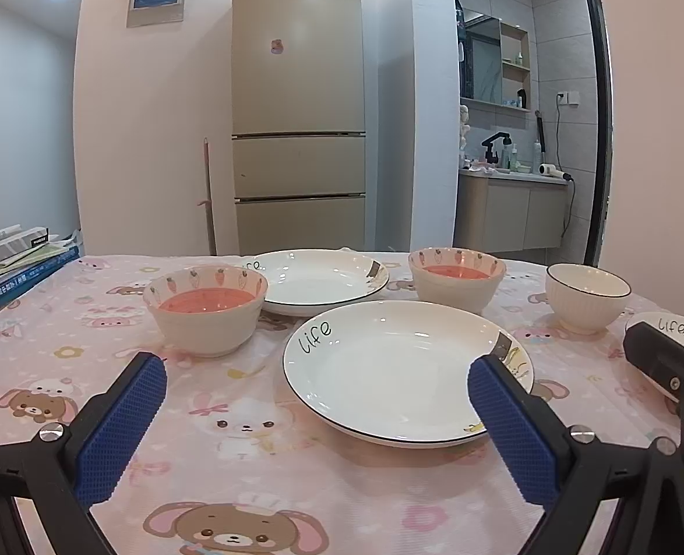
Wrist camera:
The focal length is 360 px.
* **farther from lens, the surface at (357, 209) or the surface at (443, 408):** the surface at (357, 209)
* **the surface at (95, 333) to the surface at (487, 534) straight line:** 0.403 m
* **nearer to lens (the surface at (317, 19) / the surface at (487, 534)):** the surface at (487, 534)
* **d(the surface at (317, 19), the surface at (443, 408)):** 1.401 m
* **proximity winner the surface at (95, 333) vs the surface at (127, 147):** the surface at (95, 333)
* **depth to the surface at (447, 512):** 0.168 m
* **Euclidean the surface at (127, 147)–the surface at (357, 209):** 1.220 m
